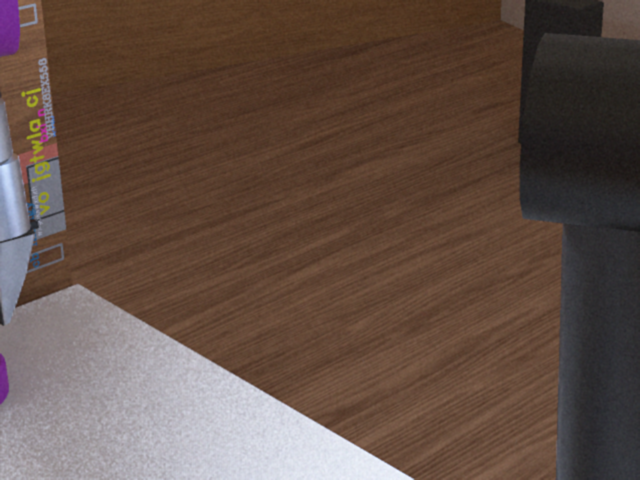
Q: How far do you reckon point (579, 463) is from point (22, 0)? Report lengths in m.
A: 0.868 meters.
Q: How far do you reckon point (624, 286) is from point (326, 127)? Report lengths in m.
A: 3.250 meters.
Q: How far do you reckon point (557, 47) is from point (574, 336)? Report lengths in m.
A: 0.163 meters.
